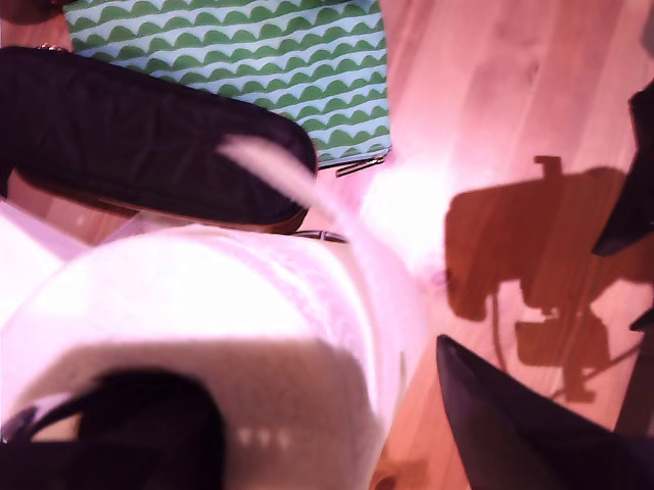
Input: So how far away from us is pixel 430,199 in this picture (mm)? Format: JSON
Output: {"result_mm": 356}
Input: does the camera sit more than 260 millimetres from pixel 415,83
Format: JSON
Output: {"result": true}
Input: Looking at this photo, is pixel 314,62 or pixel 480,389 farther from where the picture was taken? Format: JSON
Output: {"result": "pixel 314,62"}
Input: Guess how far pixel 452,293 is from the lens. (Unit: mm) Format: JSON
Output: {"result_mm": 349}
